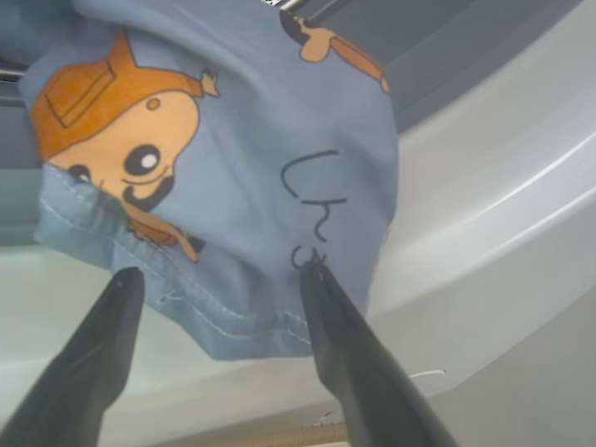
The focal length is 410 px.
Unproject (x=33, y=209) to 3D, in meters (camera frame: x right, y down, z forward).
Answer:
(-0.081, -0.004, 0.114)

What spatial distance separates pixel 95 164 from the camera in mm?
103

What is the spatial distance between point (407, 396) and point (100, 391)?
5.5cm

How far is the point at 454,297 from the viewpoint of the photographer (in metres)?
0.21

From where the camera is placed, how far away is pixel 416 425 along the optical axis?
0.208 feet

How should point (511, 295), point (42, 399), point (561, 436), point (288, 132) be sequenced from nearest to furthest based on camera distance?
point (42, 399)
point (288, 132)
point (511, 295)
point (561, 436)

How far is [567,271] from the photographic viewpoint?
0.791 ft

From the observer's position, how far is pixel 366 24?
0.14m

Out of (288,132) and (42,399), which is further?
(288,132)

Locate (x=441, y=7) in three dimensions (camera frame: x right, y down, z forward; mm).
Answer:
(42, -63, 127)

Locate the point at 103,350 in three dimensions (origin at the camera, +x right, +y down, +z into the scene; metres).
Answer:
(-0.038, 0.025, 0.074)

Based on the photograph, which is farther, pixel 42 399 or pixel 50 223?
pixel 50 223

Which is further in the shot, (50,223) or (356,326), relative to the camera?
(50,223)

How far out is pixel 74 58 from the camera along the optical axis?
11.0 centimetres

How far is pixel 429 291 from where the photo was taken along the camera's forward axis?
198 mm

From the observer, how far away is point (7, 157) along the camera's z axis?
0.11 m

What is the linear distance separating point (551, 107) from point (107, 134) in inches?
6.05

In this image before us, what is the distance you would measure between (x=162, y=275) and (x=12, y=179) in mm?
54

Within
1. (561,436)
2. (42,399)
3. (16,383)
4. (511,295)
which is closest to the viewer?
(42,399)

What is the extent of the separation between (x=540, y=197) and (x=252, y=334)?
0.14 m

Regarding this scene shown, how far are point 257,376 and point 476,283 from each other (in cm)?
11.9

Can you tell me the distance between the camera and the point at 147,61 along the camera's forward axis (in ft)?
0.35

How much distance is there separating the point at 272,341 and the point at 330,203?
44 millimetres
